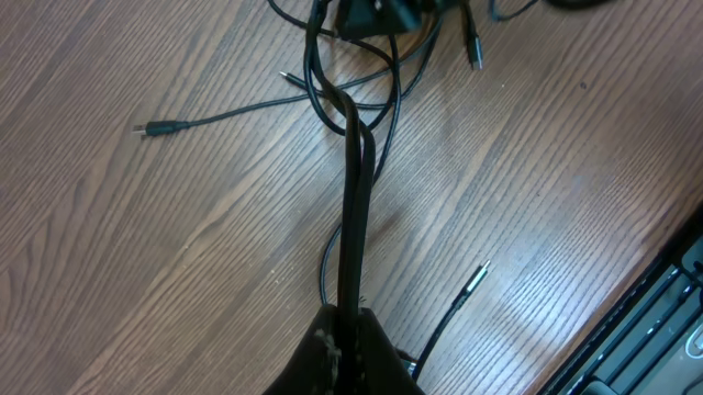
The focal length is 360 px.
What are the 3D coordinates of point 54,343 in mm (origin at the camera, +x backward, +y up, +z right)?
(-356, -147, -301)

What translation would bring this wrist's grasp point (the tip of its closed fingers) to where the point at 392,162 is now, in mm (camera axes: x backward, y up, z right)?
(-252, 68, 40)

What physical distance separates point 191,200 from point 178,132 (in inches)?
2.65

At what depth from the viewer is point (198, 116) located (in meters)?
0.345

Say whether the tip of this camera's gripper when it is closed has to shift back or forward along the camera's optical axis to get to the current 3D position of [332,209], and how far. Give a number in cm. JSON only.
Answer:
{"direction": "forward", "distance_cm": 25.4}

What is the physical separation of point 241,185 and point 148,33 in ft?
0.563

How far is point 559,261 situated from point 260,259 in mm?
296

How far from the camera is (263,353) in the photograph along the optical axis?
35.6cm

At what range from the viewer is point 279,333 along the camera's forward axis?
0.355m

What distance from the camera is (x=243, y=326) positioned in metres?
0.355

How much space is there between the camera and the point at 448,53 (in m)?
0.342

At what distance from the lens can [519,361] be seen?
0.356 m

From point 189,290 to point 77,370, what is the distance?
0.469ft

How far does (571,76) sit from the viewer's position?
1.123 feet

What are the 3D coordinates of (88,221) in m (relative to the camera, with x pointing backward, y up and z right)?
(-0.350, -0.023, -0.262)

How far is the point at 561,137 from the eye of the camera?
34.5 centimetres

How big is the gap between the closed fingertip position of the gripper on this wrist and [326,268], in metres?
0.260

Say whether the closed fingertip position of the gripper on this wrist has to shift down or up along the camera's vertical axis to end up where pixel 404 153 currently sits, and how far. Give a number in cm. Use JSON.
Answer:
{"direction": "up", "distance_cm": 7.7}

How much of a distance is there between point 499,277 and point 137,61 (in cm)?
41.1

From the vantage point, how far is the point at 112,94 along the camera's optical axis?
344 millimetres

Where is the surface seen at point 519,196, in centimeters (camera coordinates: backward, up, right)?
(-34.8, 0.1, 16.3)

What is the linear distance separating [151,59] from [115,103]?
0.180ft
